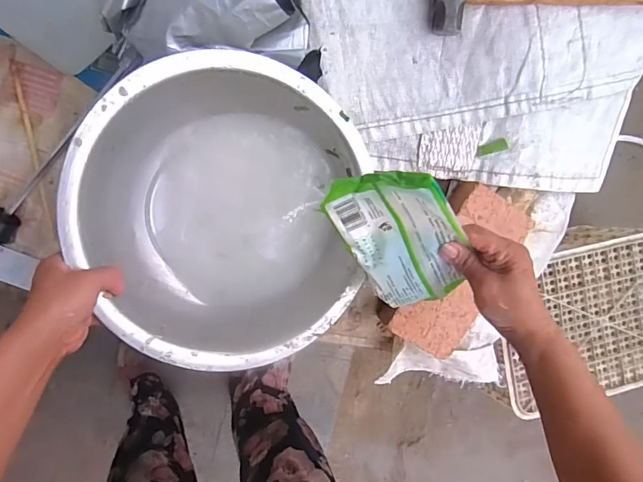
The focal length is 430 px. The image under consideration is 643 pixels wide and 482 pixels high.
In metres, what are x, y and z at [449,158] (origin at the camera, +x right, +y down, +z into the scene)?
(0.179, -0.115, 0.604)

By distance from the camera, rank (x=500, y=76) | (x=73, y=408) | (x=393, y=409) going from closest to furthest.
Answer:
(x=500, y=76) < (x=73, y=408) < (x=393, y=409)

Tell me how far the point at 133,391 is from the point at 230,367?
0.734 meters

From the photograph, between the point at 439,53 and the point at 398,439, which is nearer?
the point at 439,53

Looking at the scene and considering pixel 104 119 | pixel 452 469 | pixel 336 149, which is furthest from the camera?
pixel 452 469

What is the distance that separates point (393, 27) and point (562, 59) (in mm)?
225

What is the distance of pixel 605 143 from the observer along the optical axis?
25.16 inches

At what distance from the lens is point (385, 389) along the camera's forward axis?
1436 millimetres

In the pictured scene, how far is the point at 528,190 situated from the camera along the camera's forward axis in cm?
63.0

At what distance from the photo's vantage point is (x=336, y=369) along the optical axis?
1.228 meters

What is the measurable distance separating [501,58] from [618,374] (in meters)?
1.069

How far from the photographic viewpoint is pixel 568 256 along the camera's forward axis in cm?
116.7

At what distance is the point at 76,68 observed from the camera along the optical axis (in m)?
0.526

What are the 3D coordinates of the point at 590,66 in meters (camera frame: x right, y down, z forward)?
(0.355, -0.230, 0.571)

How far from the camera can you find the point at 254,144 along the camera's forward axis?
1.715ft

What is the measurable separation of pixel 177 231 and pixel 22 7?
0.856 feet

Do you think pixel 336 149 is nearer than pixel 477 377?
Yes

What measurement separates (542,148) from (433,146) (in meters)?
0.150

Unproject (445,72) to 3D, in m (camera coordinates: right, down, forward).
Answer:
(0.170, -0.232, 0.594)

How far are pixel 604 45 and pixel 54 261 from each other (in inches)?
27.26

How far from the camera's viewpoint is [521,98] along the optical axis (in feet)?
1.905

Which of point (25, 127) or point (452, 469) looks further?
point (452, 469)

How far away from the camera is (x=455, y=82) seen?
1.947 ft
